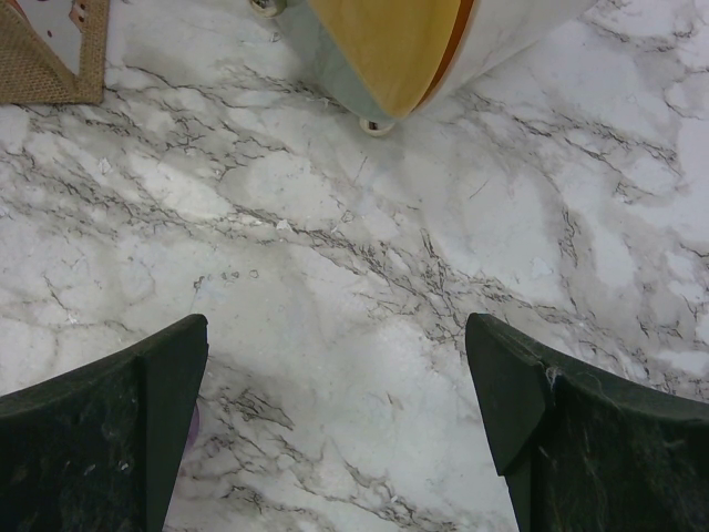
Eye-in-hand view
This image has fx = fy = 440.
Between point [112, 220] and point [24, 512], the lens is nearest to point [24, 512].
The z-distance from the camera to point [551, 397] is 88mm.
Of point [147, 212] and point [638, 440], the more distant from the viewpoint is point [147, 212].
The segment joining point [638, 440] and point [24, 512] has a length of 92mm.
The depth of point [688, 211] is 315mm.
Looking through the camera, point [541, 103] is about 314mm away.
